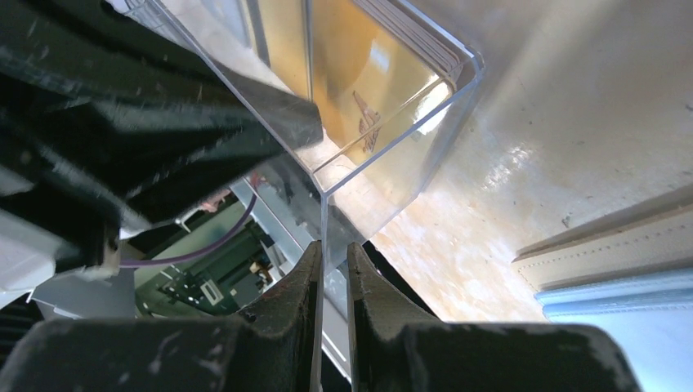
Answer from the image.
measured depth of the spot at pixel 593,168 - 9.4 centimeters.
the spot at pixel 56,254 / the spot at pixel 441,109 distance - 13.7 centimeters.
measured distance the spot at pixel 152,164 to the spot at pixel 593,168 - 14.2 centimeters.
the spot at pixel 441,109 depth value - 10.7 centimeters.
which nearer the spot at pixel 56,254 vs the spot at pixel 298,26 - The spot at pixel 56,254.
